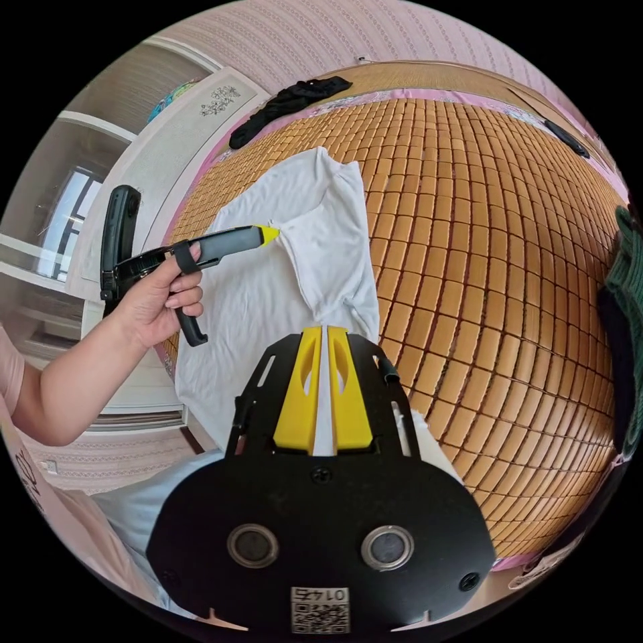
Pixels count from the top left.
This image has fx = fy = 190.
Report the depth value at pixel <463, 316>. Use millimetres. Measured from the camera, pixel <463, 316> is 150 mm away.
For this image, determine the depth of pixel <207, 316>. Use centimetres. Pixel <207, 316> appears at a camera distance of 34.0 cm.
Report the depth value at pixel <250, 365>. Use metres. The estimated depth of pixel <250, 365> from the camera is 0.265 m.
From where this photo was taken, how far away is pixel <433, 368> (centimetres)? The estimated depth of pixel <433, 368> from the camera is 15.7 cm.
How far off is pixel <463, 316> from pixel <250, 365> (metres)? As the crow flies, pixel <250, 365> to pixel <463, 316> is 0.276 m.
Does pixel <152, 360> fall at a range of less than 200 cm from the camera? Yes
